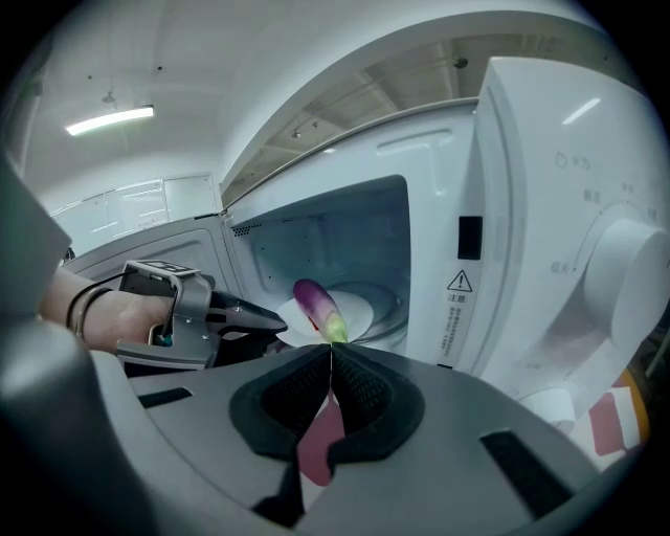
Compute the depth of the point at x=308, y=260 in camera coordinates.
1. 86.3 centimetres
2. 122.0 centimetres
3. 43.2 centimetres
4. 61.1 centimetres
3.
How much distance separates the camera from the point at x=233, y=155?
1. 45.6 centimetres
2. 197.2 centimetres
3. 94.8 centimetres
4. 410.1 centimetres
2.
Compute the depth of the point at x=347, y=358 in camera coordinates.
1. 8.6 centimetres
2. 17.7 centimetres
1.
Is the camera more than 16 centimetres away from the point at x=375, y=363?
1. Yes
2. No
2.
